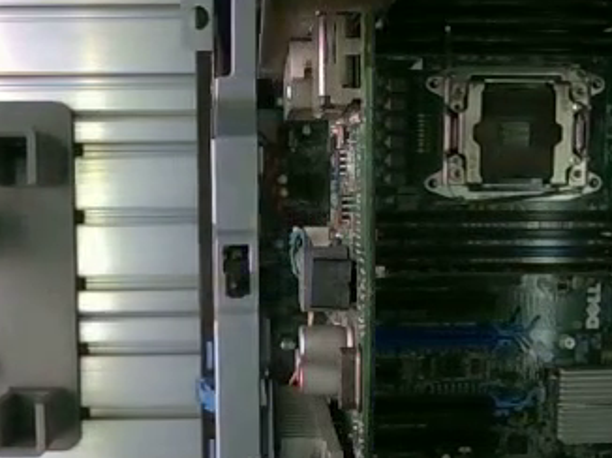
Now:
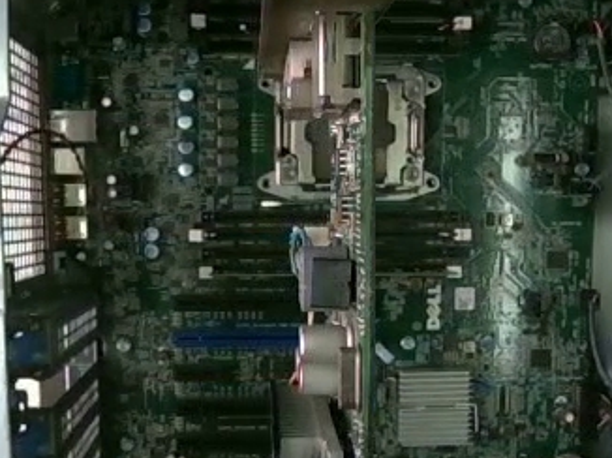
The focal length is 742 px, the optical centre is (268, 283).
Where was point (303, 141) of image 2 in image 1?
[471, 141]
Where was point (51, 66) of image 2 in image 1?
hidden
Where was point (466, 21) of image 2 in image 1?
out of view
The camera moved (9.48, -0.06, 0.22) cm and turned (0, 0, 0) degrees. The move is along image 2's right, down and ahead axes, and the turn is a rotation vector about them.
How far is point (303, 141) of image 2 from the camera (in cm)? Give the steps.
In image 1: (471, 141)
Lens distortion: small
Corrected for the turn = (471, 141) rotated by (0, 0, 0) degrees = (471, 141)
Parallax in x = 471 − 303 = 168 px
Pixels from centre = 471 − 268 = 203 px
Depth = (focal length × move right − pixels from centre × move ahead) ÷ parallax = (742 × 9.48 − 203 × 0.22) ÷ 168 = (7034.16 − 44.66) ÷ 168 = 6989.5 ÷ 168 = 41.6 cm
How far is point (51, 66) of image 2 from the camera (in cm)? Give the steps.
In image 1: hidden, so can't triangulate
Estimated depth ≈ 39.7 cm
